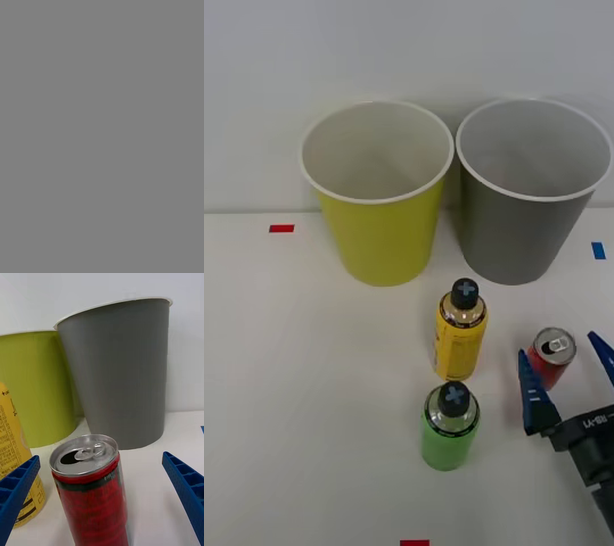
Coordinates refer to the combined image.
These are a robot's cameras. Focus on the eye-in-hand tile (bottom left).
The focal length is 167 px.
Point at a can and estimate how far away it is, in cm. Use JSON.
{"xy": [90, 488], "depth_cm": 10.7}
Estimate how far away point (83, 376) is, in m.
0.27
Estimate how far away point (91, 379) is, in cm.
26.4
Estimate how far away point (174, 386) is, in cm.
40.8
